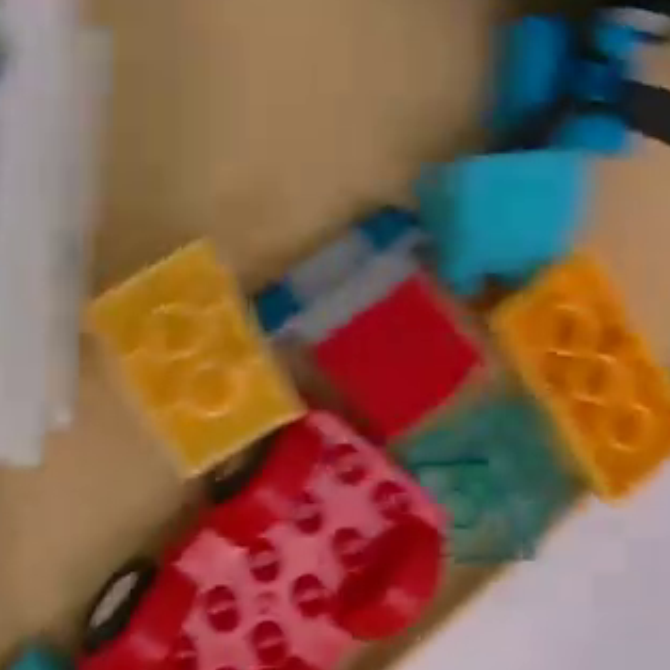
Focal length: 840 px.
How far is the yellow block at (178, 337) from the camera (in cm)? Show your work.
Actual size ≈ 4.8 cm
Opposite edges: (141, 270), (240, 449)
Size in the image = √((240 − 141)² + (449 − 270)²) = 205 px
Depth = focal length × actual size / size in the image = 840 × 4.8 / 205 = 19.7 cm
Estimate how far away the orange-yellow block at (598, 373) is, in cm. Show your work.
Actual size ≈ 3.3 cm
Opposite edges: (545, 409), (644, 343)
Size in the image = √((644 − 545)² + (409 − 343)²) = 119 px
Depth = focal length × actual size / size in the image = 840 × 3.3 / 119 = 23.3 cm
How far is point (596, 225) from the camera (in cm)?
23.7
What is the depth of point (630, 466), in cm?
22.7
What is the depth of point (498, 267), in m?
0.21
